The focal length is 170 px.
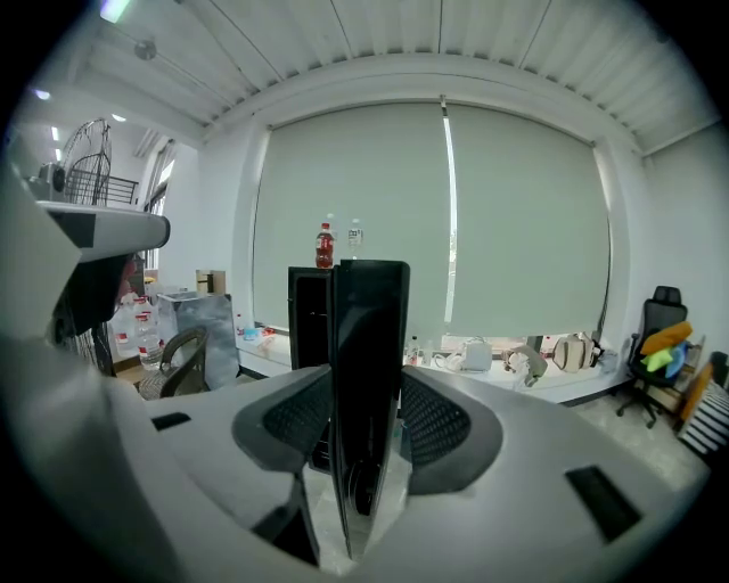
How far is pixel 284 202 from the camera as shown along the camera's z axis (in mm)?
1360

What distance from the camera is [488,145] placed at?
37.80 inches

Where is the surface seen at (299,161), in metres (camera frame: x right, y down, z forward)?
(-0.638, -1.130, 1.303)

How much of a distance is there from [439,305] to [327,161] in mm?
1461

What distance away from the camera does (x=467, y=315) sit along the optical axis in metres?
1.116

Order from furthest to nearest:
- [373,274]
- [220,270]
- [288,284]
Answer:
[220,270]
[288,284]
[373,274]

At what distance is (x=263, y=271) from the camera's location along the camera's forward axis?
4.788 feet

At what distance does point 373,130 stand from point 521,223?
1373 millimetres

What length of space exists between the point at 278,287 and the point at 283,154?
4.273ft

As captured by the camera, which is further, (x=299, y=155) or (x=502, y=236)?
(x=299, y=155)

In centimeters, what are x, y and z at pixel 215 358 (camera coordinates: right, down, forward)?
(-128.8, 61.2, 110.0)

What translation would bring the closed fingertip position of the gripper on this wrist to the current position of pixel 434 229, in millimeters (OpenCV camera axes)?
(460, -441, 1017)

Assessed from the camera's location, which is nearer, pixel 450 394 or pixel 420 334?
pixel 450 394

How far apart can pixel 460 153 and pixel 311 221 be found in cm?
128.9

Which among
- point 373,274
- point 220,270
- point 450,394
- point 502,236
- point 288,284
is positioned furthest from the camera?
point 220,270

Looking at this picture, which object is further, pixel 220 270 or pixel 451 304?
pixel 220 270

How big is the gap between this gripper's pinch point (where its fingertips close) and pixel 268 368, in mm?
1594

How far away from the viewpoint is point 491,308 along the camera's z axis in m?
1.074

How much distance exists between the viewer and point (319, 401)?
8.3 cm

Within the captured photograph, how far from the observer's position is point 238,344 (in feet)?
4.382

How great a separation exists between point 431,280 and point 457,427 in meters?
1.176

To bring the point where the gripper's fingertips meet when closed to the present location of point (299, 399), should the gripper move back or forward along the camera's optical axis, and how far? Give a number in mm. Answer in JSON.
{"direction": "back", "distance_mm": 40}

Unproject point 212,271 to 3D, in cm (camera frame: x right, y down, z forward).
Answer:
(-148.0, -13.0, 129.4)

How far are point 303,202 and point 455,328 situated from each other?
61.23 inches

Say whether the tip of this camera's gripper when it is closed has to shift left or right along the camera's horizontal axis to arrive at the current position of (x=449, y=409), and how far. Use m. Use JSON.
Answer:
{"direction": "right", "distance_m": 0.040}

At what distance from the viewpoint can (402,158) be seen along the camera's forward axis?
1.122 m

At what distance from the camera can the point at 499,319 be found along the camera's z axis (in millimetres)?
1065
